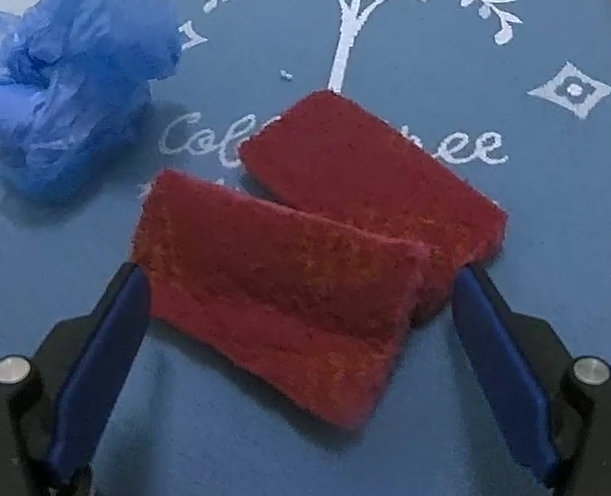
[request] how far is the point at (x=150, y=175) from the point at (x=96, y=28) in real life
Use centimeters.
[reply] It's about 6.0cm.
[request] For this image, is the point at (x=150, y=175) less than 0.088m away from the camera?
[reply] nope
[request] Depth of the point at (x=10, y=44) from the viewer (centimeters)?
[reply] Somewhere near 18.0cm.
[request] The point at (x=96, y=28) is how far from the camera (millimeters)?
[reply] Looks like 143mm.
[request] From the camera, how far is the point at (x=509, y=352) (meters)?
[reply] Looks like 0.085m.
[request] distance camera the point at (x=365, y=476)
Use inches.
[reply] About 4.4in from the camera.
